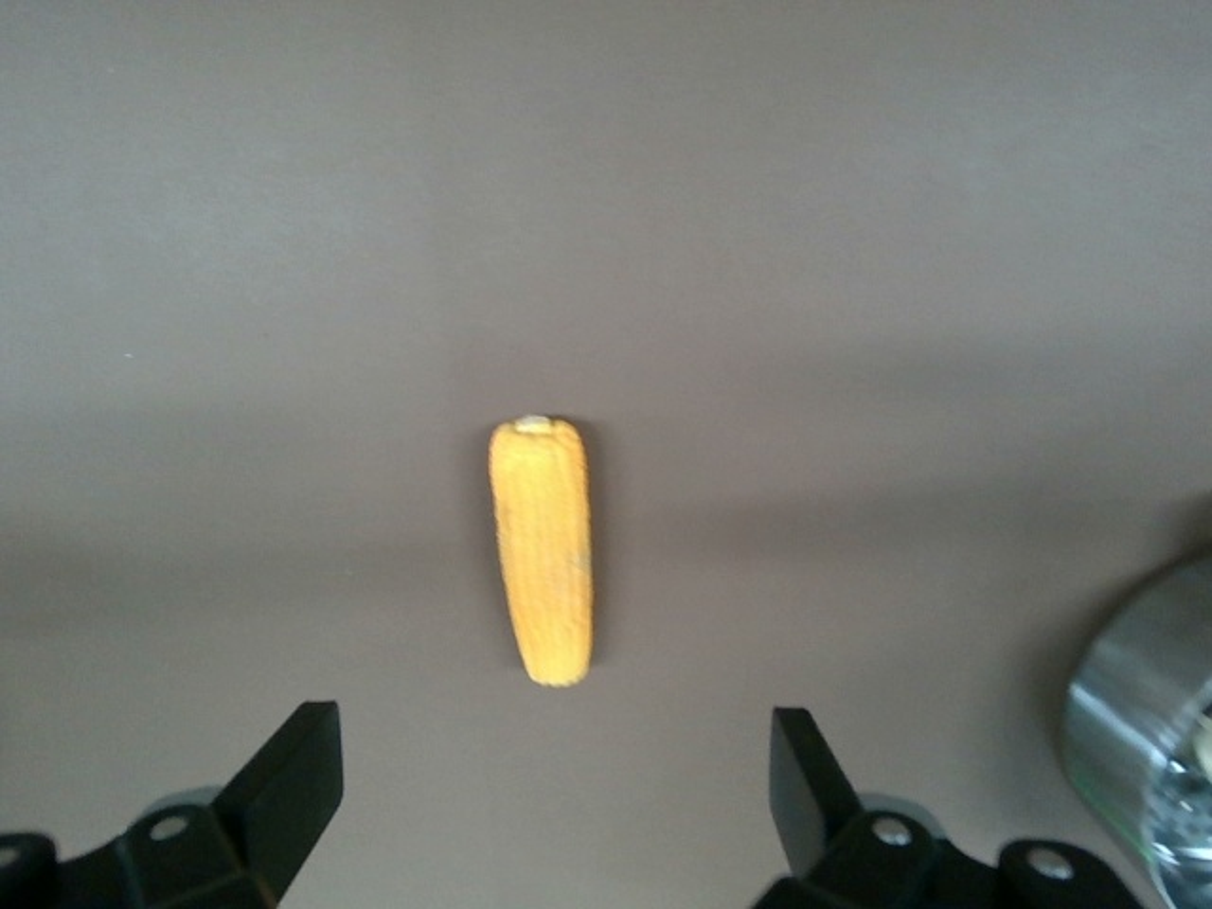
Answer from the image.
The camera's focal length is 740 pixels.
the corn measured length = 157 mm
camera-to-corn distance = 391 mm
the corn aperture needed = 50 mm
